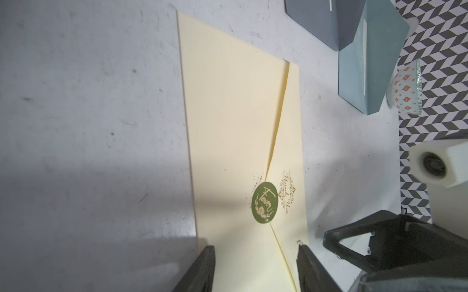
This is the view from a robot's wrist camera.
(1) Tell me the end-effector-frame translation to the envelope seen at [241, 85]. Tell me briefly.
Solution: You'd move 5mm left, 78mm up and 65mm forward.
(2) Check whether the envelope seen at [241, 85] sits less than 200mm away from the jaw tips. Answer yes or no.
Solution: Yes.
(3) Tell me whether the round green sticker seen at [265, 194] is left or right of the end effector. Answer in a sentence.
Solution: In the photo, the round green sticker seen at [265, 194] is found to the right of the gripper.
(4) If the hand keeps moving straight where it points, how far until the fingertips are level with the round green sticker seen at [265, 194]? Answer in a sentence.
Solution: For the fingertips to be even with the round green sticker seen at [265, 194], the arm must advance 43mm.
